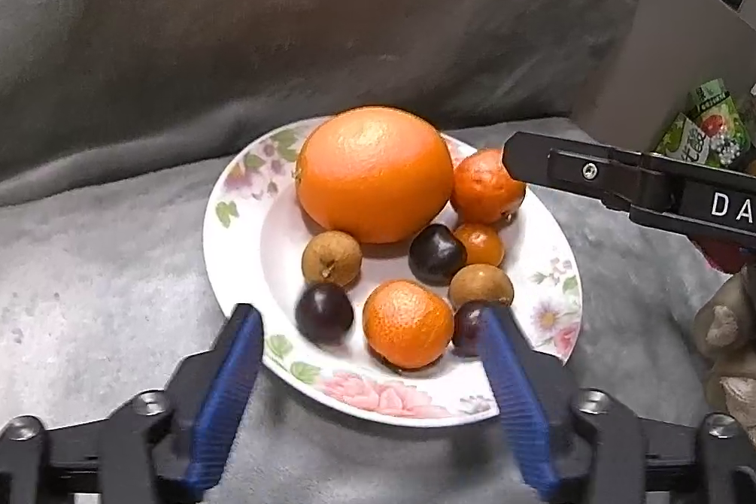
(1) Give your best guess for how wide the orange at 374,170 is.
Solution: 7.2 centimeters
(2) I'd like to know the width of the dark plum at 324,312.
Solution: 2.3 centimeters
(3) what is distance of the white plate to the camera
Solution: 20.0 centimeters
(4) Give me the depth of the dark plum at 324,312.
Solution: 17.6 centimeters
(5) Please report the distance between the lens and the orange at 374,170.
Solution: 19.6 centimeters
